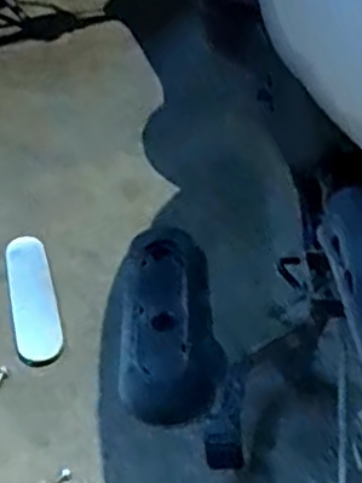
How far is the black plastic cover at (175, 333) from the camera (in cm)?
82.2
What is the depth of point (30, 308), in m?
0.879
